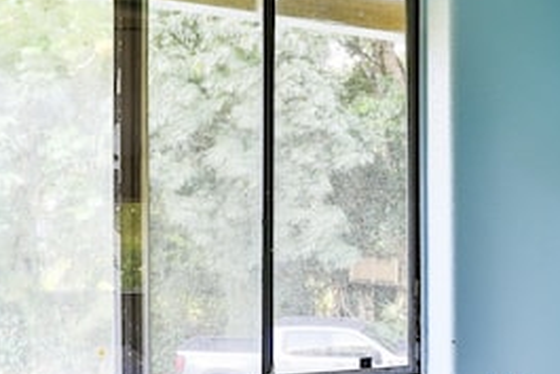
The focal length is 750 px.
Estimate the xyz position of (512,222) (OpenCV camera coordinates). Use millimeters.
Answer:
(520, 80, 1625)

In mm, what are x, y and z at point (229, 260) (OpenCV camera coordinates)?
(-98, 151, 1507)

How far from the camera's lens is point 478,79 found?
5.33ft

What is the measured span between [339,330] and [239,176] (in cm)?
39

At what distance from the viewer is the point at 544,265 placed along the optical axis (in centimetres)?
165

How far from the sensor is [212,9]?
156 centimetres

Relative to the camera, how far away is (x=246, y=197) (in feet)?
5.02

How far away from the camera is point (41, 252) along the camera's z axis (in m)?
1.40

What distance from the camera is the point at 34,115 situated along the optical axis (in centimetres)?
142

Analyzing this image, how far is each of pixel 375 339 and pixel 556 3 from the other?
0.88 m

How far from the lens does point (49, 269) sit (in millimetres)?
1397

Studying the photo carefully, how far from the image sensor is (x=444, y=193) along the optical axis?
1.58m

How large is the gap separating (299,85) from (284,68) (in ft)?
0.15

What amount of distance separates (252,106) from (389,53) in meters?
0.36

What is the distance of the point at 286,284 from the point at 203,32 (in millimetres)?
524

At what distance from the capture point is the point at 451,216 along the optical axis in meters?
1.56

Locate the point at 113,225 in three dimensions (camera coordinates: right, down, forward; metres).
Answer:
(-0.31, 0.08, 1.44)

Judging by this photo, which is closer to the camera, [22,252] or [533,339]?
[22,252]

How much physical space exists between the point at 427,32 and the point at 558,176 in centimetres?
44
